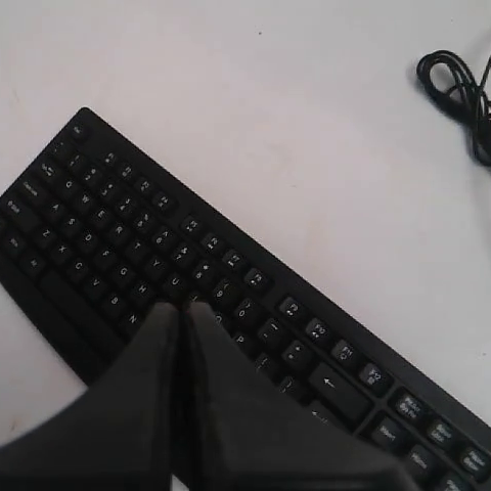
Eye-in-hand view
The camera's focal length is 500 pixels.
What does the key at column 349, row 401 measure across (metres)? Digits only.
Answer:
0.016
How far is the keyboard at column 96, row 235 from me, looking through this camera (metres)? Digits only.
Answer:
0.357
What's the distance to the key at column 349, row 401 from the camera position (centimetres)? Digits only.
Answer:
28.3
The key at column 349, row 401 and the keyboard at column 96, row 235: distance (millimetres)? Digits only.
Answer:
192
